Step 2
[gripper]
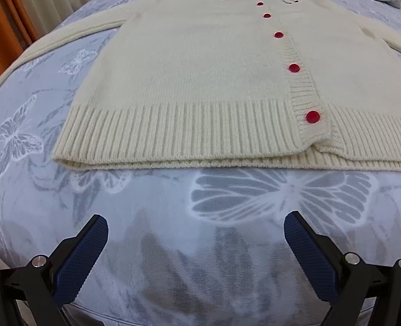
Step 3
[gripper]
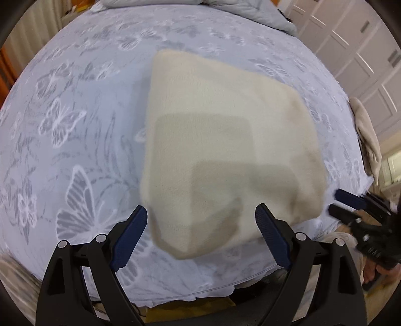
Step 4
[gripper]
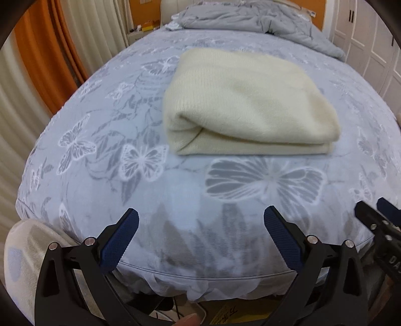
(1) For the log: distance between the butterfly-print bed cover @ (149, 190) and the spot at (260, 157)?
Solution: Around 0.122 m.
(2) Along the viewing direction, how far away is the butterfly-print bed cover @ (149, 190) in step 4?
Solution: Around 0.149 m.
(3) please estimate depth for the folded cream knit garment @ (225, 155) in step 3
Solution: Around 0.134 m.
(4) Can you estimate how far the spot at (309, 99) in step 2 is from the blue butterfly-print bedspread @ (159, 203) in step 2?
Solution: Around 0.159 m.
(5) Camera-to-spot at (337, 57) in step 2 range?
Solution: Around 0.221 m.
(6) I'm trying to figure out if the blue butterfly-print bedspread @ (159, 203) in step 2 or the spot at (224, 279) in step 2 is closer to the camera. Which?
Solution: The spot at (224, 279) in step 2.
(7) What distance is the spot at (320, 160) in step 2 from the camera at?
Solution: Around 0.155 m.
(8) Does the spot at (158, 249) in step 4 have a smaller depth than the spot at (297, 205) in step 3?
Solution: Yep.
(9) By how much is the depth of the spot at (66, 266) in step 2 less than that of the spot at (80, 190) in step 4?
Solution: 0.089 m.
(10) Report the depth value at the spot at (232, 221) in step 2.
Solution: Around 0.141 m.
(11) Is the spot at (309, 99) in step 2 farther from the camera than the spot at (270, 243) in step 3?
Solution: Yep.
